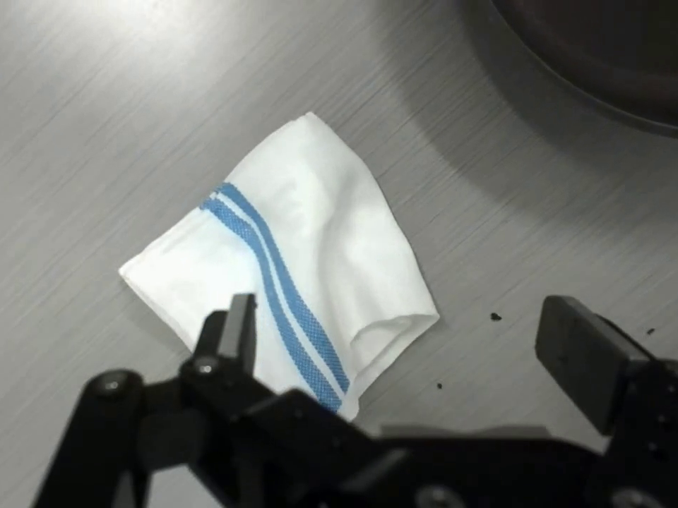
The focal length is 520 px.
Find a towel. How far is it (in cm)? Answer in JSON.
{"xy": [292, 238], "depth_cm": 27.6}
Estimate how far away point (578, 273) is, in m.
0.329
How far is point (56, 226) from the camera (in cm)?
33.1
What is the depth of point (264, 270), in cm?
29.3
